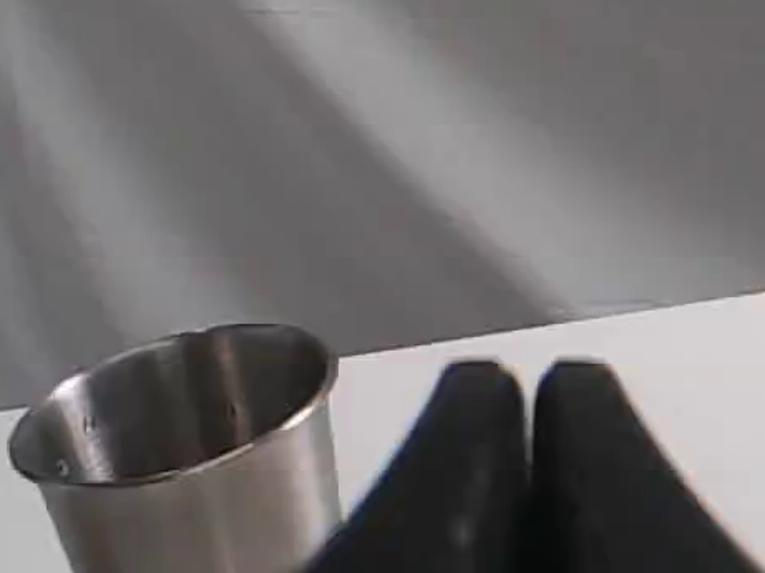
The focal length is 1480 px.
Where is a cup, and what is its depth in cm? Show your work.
Position in the image: (204, 467)
Endpoints: (67, 556), (331, 427)
Size in the image = sqrt((331 - 67)^2 + (556 - 427)^2) = 294 px
Actual size ≈ 7.5 cm
Depth = focal length * actual size / size in the image = 1480 * 7.5 / 294 = 37.8 cm
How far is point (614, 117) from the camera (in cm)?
110.8
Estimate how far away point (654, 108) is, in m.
1.111
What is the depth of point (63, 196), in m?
1.048
